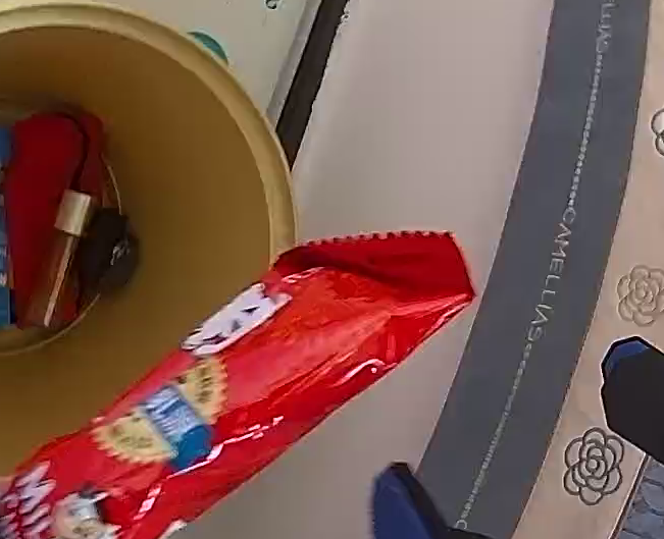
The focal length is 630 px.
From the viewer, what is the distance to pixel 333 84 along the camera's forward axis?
65.6 cm

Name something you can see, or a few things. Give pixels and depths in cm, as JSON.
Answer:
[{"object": "red milk-candy packet", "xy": [231, 420], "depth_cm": 10.1}, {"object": "gold-capped amber bottle", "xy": [65, 257], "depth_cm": 49.5}]

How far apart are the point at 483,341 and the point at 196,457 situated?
316mm

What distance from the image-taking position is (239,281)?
0.418 m

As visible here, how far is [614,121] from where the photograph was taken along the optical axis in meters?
0.359

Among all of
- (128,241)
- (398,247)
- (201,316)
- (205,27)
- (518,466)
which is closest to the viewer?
(398,247)

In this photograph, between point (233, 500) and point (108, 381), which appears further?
point (233, 500)

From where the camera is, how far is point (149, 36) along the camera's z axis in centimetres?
32.0

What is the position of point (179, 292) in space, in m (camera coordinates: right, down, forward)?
(-0.119, 0.018, 0.478)

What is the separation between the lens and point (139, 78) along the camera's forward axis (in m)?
0.381

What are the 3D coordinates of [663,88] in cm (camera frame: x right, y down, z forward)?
(21.0, -11.1, 33.7)

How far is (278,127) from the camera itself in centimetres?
68.7

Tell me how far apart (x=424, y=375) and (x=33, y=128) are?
0.363 metres

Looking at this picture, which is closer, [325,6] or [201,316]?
[201,316]

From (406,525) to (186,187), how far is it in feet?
1.288

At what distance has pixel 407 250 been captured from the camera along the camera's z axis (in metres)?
0.116

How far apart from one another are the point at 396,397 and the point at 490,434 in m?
0.118

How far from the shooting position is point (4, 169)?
0.458 metres
